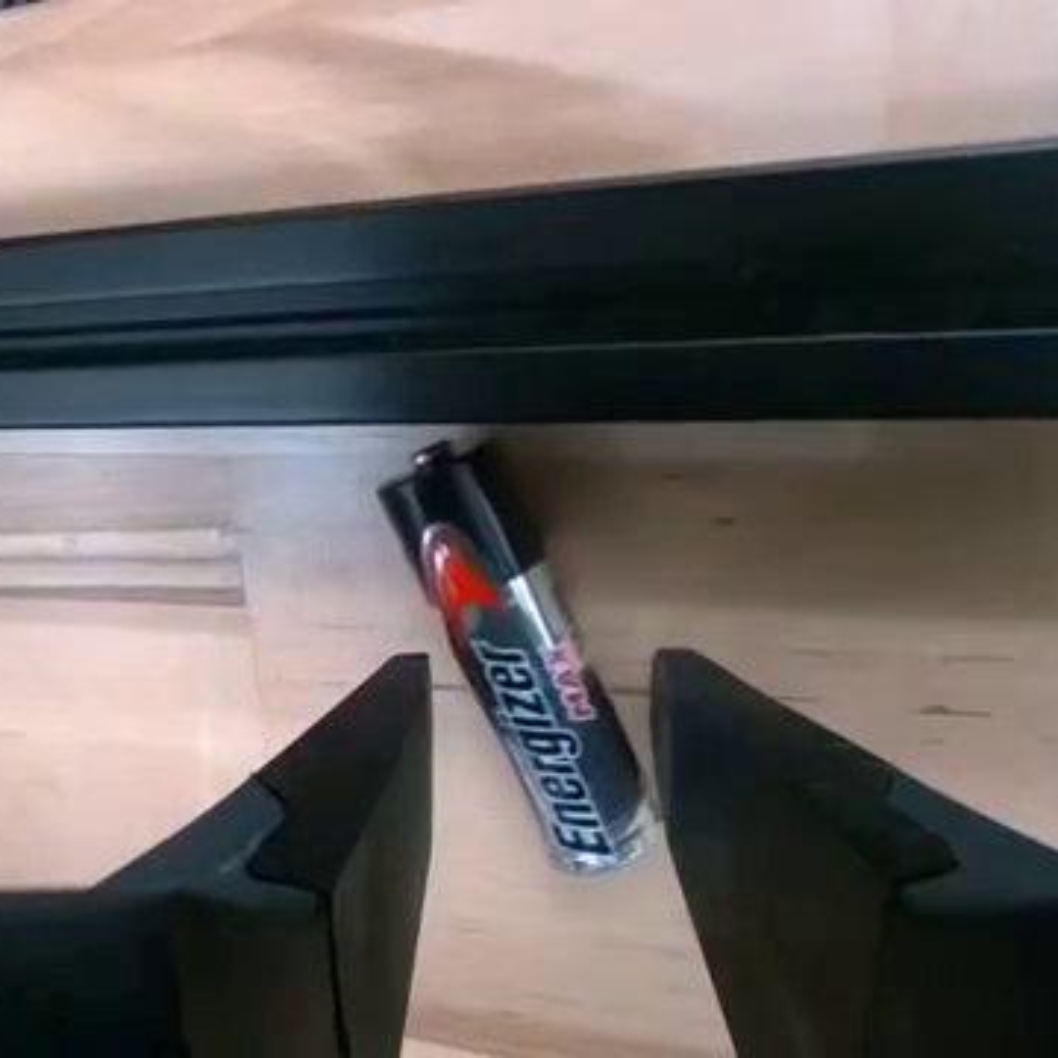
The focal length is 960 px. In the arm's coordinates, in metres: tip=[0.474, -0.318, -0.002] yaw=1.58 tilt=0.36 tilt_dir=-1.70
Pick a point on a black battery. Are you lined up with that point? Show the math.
Black battery: pixel (521, 706)
Where the gripper would land: (560, 695)
Gap right in the picture ≈ 0.000 m
Gap up in the picture ≈ 0.006 m
Picture right, in the arm's axes = (cos(yaw), sin(yaw)) = (cos(1.58), sin(1.58)) = (-0.009, 1.000)
Picture up, in the arm's axes = (-sin(yaw), cos(yaw)) = (-1.000, -0.009)
Move = gap right × picture right + gap up × picture up = 0.000 × (-0.009, 1.000) + 0.006 × (-1.000, -0.009) = (-0.006, 0.000) m
Goal = tip + move = (0.474, -0.318) + (-0.006, 0.000) = (0.468, -0.318) m
Distance to move = √((-0.006)² + 0.000²) = 0.006 m
Lined up (within 0.02 m)? 0.006 < 0.02, so yes
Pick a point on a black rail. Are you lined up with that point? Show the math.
Black rail: pixel (451, 310)
Where the gripper would land: (560, 695)
Gap right in the picture ≈ -0.007 m
Gap up in the picture ≈ 0.043 m
Picture right, in the arm's axes = (cos(yaw), sin(yaw)) = (cos(1.58), sin(1.58)) = (-0.009, 1.000)
Picture up, in the arm's axes = (-sin(yaw), cos(yaw)) = (-1.000, -0.009)
Move = gap right × picture right + gap up × picture up = -0.007 × (-0.009, 1.000) + 0.043 × (-1.000, -0.009) = (-0.043, -0.007) m
Goal = tip + move = (0.474, -0.318) + (-0.043, -0.007) = (0.431, -0.325) m
Distance to move = √((-0.043)² + (-0.007)²) = 0.044 m
Lined up (within 0.02 m)? 0.044 ≥ 0.02, so no
